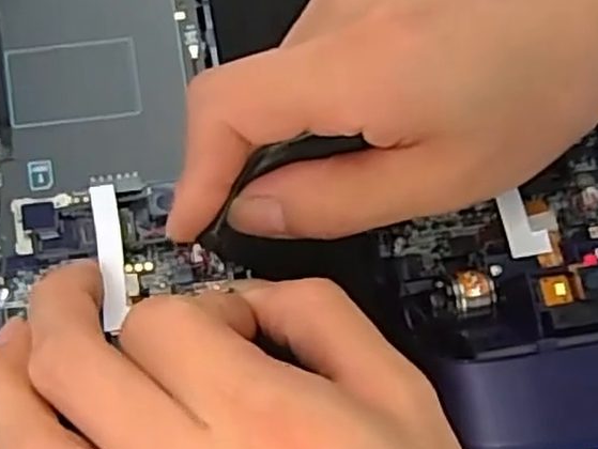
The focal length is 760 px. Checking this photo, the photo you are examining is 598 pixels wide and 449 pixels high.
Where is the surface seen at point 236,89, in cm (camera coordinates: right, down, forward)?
(-1.5, -3.1, 18.1)

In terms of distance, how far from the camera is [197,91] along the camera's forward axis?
0.187 meters

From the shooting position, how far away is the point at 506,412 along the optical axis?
184 mm

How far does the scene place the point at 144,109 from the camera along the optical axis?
23.7cm

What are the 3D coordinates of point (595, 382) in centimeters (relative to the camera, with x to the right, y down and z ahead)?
(7.1, 3.9, 18.9)

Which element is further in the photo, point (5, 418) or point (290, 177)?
point (290, 177)

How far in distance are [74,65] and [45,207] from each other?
0.049 meters

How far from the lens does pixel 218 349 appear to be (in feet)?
0.510

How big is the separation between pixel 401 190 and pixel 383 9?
4.3 centimetres

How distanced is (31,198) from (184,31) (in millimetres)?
72

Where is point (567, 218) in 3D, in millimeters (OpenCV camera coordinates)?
(80, 0, 241)

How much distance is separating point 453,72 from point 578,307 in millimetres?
68

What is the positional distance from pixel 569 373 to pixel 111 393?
0.110m

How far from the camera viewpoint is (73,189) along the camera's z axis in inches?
8.87

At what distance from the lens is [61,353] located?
15.1 centimetres

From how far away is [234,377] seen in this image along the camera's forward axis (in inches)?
5.92

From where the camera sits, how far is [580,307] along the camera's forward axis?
0.199 meters

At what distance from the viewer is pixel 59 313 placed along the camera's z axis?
160 millimetres

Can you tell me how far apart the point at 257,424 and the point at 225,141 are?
0.239 ft
